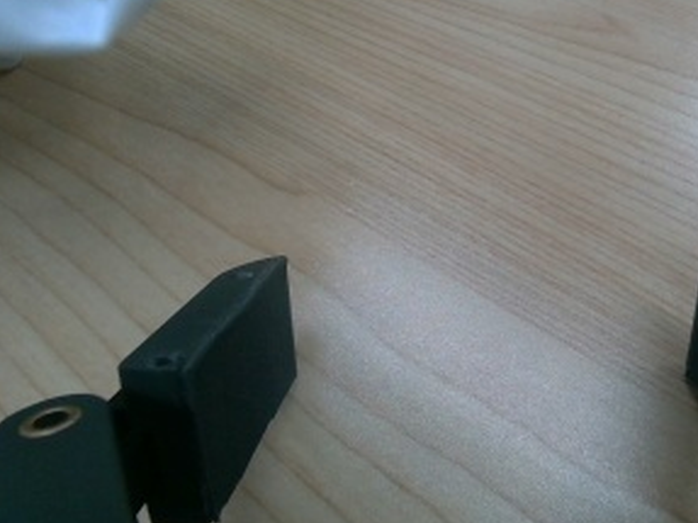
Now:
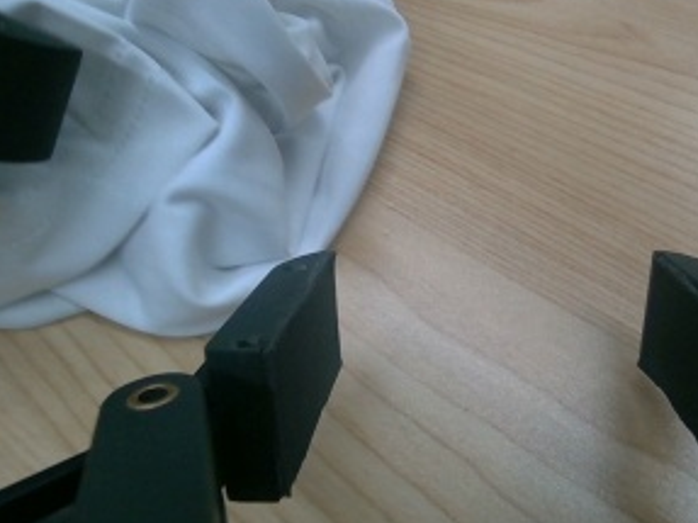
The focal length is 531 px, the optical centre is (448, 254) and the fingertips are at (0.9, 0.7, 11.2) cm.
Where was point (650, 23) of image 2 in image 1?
[633, 15]
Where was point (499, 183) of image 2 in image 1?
[472, 188]
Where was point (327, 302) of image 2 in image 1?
[276, 311]
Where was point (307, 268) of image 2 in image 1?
[253, 276]
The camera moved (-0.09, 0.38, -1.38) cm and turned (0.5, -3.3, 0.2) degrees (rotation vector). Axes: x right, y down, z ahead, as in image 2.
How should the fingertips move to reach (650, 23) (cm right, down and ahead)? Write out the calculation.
Match in image 1: (633, 15)
Lens distortion: small
With the camera's turn undone = (633, 15) rotated by (-0.5, 3.3, -0.2) degrees = (666, 15)
Disparity in x = 666 - 650 = 16 px
Pixels from centre = 666 - 448 = 218 px
Depth = (focal length * move right - pixels from centre * move ahead) / disparity = (531 * (-0.09) - 218 * (-1.38)) / 16 = (-47.79 - (-300.84)) / 16 = 253.05 / 16 = 15.8 cm
Right of the camera ≈ 6.1 cm
Down from the camera ≈ -7.0 cm
From the fingertips = (right, down, depth) - fingertips = (6.1, -7.0, 15.8) - (0.9, 0.7, 11.2) = (5.2, -7.7, 4.6) cm
Would closing now pinch that exact spot? no
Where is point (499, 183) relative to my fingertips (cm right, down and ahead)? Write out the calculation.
Match in image 1: (472, 188)
Lens distortion: small
With the camera's turn undone = (472, 188) rotated by (-0.5, 3.3, -0.2) degrees = (502, 192)
Disparity in y = 192 - 183 = 9 px, too small to triangulate
Estimated depth ≈ 13.6 cm
Right of the camera = (x - centre x) * depth / focal length = (499 - 448) * 13.6 / 531 = 1.3 cm
Down from the camera = (y - centre y) * depth / focal length = (183 - 254) * 13.6 / 531 = -1.8 cm
From the fingertips = (right, down, depth) - fingertips = (1.3, -1.8, 13.6) - (0.9, 0.7, 11.2) = (0.4, -2.5, 2.4) cm
Would closing now pinch that exact spot? no
